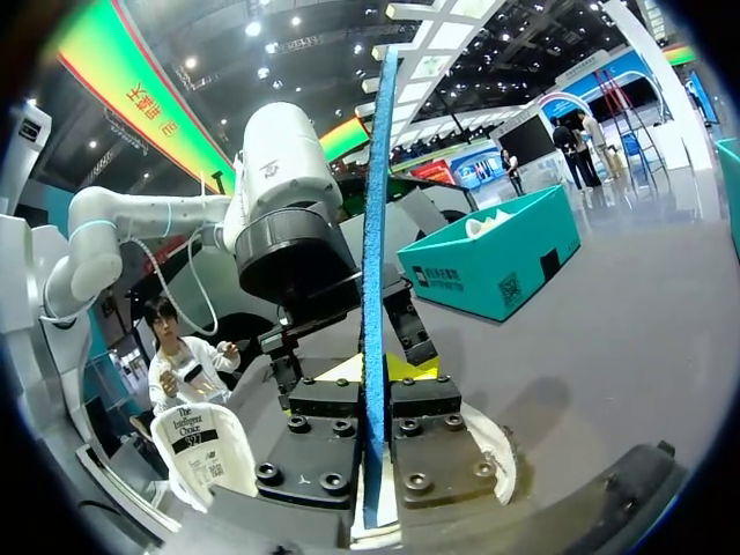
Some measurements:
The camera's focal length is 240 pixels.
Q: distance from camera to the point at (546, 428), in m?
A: 0.135
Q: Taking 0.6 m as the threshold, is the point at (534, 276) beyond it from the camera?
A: No.
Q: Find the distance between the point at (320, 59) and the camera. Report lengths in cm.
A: 379.8
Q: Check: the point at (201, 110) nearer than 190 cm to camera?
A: No.
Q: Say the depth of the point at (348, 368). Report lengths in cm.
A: 9.2
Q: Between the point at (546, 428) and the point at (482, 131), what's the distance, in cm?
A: 854.6
